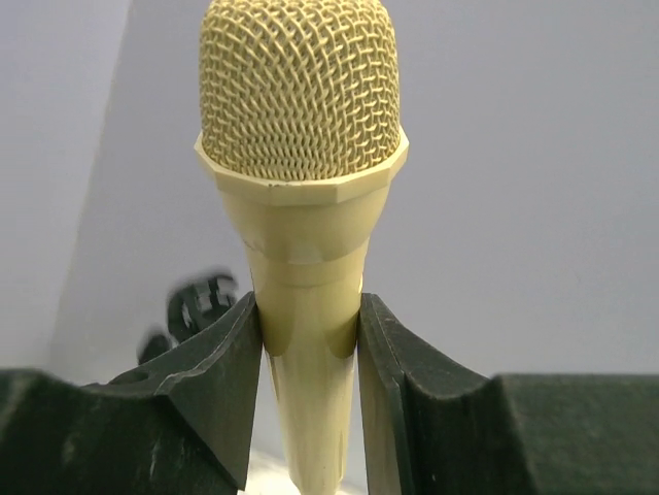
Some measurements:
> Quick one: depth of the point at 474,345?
21.3 inches or so.
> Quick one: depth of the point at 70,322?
21.7 inches or so.
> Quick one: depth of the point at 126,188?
18.2 inches or so.
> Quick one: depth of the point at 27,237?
15.3 inches or so.
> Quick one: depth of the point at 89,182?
18.0 inches or so.
